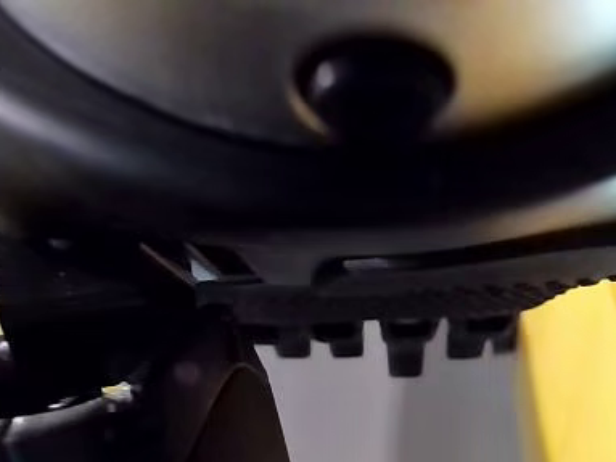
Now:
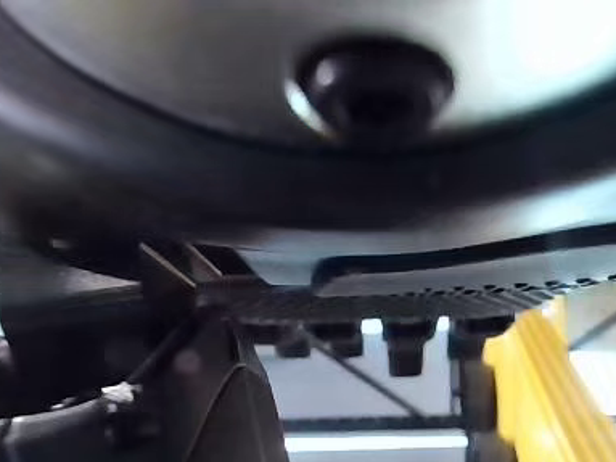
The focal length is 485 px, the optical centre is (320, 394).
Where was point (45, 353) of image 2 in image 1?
on the gripper
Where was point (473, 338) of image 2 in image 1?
on the gripper
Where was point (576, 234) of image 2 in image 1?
on the gripper
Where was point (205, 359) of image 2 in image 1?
on the gripper
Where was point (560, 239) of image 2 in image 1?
on the gripper
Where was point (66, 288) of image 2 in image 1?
moved
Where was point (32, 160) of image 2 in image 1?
on the gripper
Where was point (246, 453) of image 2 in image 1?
on the gripper
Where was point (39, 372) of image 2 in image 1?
on the gripper
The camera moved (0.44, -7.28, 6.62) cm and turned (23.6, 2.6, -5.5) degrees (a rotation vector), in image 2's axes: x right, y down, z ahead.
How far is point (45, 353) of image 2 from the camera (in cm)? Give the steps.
In image 1: it moves with the camera, so can't triangulate
Depth by eye ≈ 6.6 cm
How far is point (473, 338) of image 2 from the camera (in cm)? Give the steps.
In image 1: it moves with the camera, so can't triangulate
Depth by eye ≈ 10.8 cm
